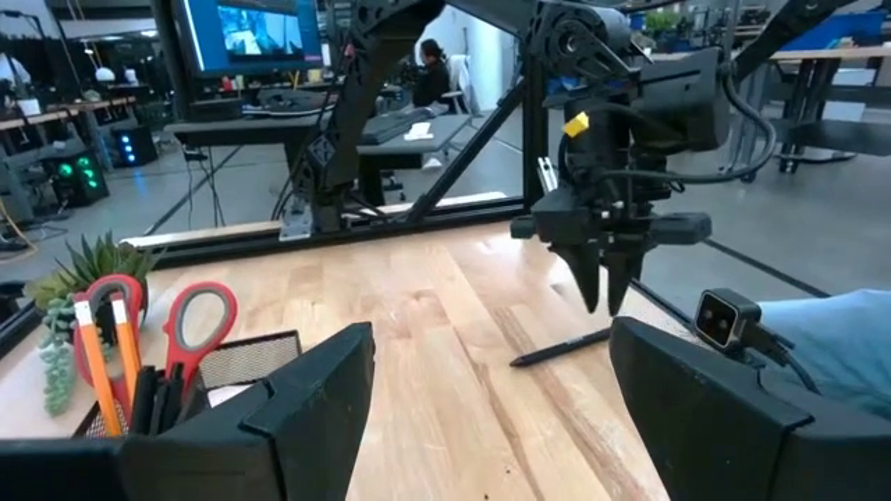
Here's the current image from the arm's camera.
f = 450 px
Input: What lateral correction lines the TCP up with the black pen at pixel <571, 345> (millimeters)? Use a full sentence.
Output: Lining my fingers up with the black pen at pixel <571, 345> takes a sideways move of 110 mm right.
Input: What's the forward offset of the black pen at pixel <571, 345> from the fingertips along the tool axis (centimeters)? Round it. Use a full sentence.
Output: The forward offset of the black pen at pixel <571, 345> from the gripper's fingertips along the gripper's axis is 29 cm.
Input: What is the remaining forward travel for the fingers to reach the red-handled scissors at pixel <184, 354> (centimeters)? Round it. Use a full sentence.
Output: Looking down the gripper's axis, the fingertips are behind the red-handled scissors at pixel <184, 354> by 14 cm.
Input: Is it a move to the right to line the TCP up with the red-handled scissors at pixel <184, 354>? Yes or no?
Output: no
